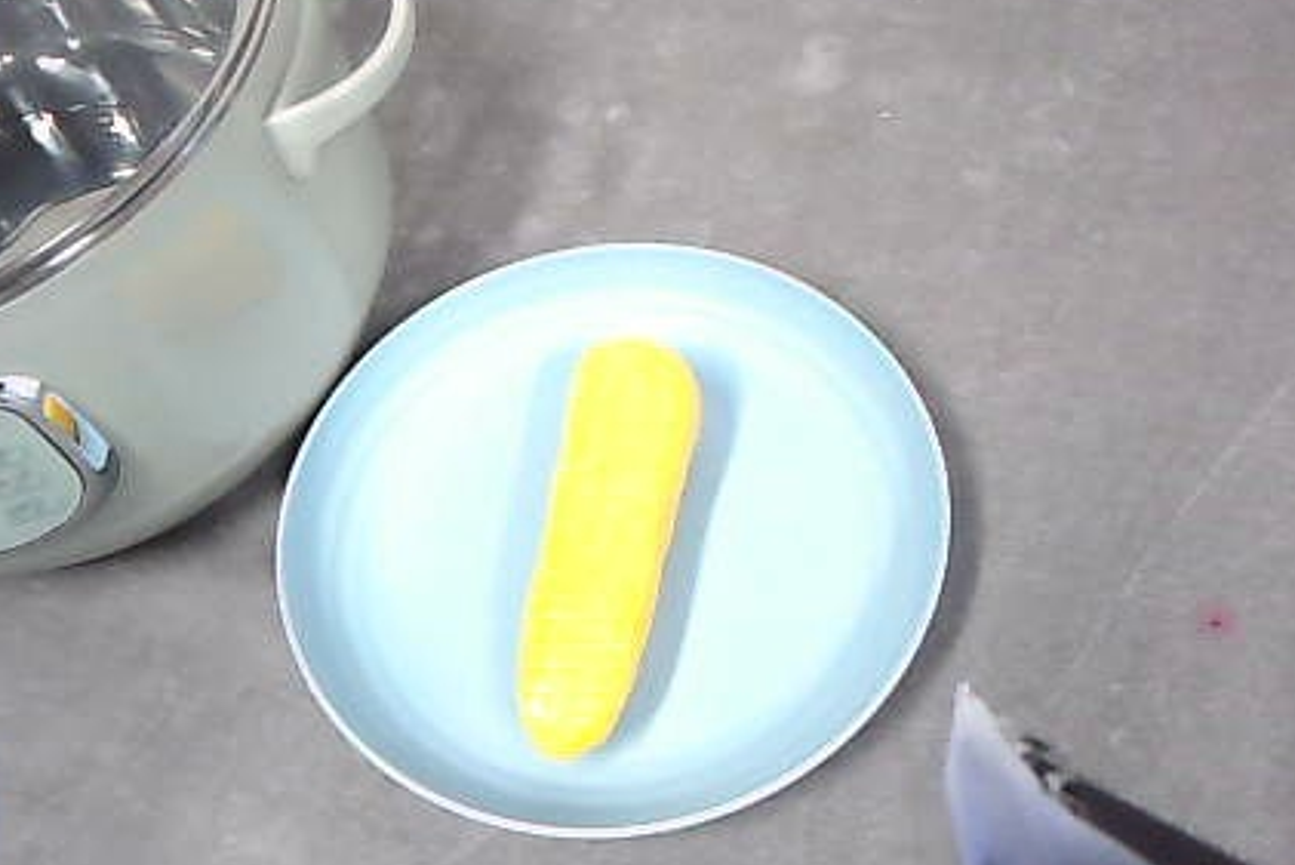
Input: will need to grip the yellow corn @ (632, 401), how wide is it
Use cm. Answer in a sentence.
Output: The true width of the yellow corn @ (632, 401) is 3.5 cm.
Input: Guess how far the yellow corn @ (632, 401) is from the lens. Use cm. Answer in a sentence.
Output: In camera coordinates, the yellow corn @ (632, 401) has a depth of 40.8 cm.
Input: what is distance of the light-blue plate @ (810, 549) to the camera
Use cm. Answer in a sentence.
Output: The light-blue plate @ (810, 549) is at a depth of 41.2 cm.
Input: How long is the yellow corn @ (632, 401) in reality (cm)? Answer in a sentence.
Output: The maximum extent of the yellow corn @ (632, 401) is roughly 12.7 cm.
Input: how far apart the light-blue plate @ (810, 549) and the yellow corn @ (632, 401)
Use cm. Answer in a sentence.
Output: The distance of the light-blue plate @ (810, 549) from the yellow corn @ (632, 401) is about 6.9 cm.
